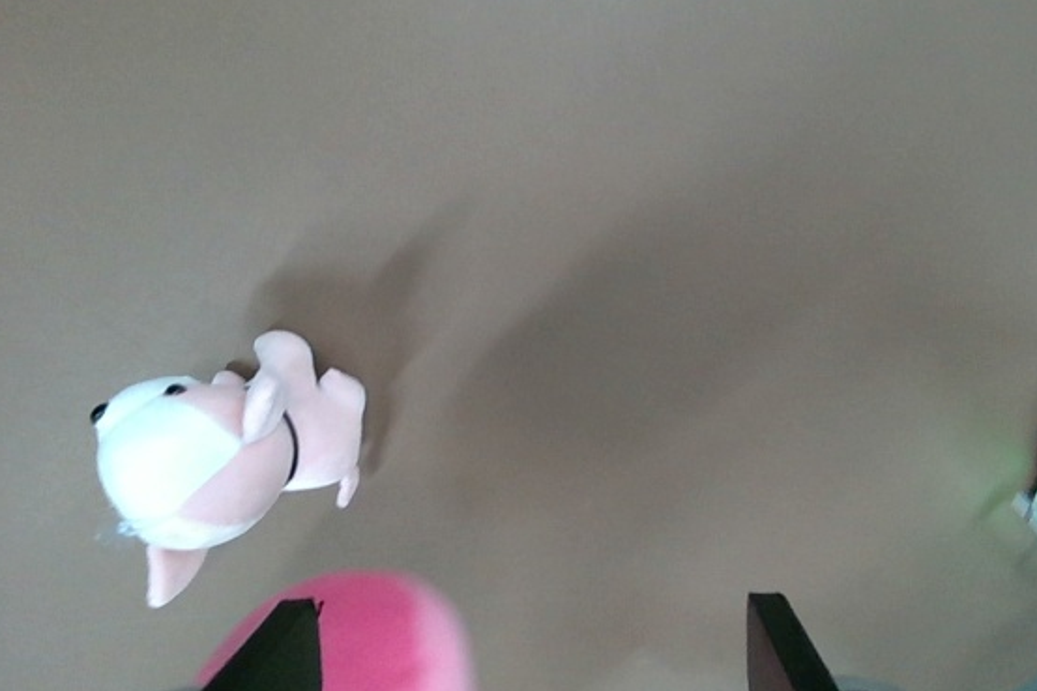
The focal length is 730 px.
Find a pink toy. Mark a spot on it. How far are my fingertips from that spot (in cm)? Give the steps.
Where the fingertips would meet: at (533, 605), depth ≈ 16.4 cm
Pink toy: at (195, 455), depth ≈ 41.7 cm
Ahead = object depth − fingertip depth = 41.7 − 16.4 = 25.3 cm
Right of the fingertips ≈ -21.2 cm
Down from the fingertips ≈ 0.6 cm
Straight-line distance = √(ahead² + right² + down²) = √(25.3² + (-21.2)² + 0.6²) = 33.0 cm
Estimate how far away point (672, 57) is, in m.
0.50
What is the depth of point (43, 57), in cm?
47.7
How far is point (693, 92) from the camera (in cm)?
50.8
